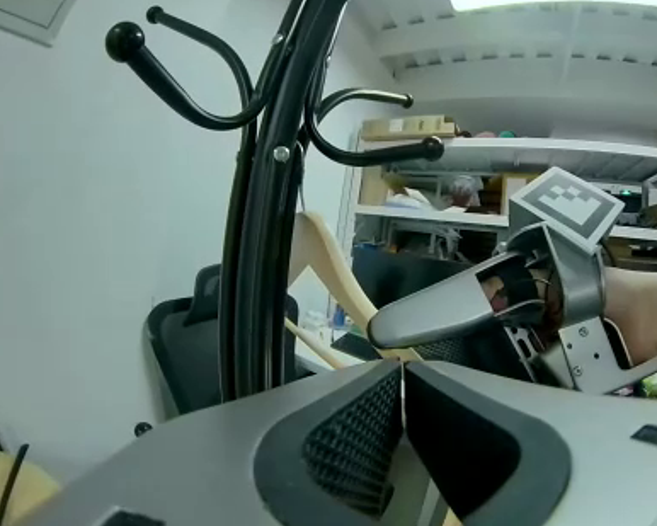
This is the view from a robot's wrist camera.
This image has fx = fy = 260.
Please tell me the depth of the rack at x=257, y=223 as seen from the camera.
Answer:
20.1 cm.
